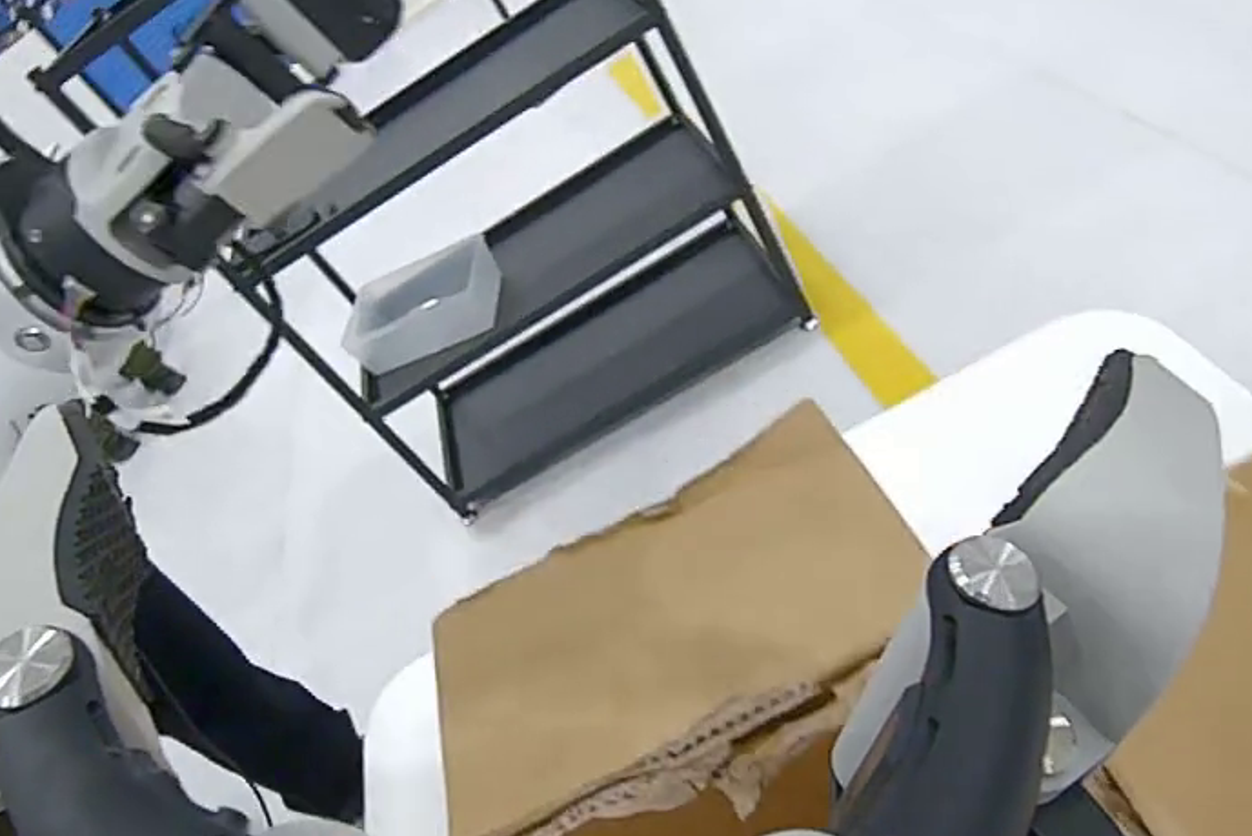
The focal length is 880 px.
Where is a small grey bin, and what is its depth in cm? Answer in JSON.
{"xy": [424, 295], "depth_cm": 164.9}
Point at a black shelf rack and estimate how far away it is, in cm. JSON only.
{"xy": [550, 206], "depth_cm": 169.9}
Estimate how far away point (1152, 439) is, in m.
0.09
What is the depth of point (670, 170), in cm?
159.3
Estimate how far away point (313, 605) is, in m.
1.81
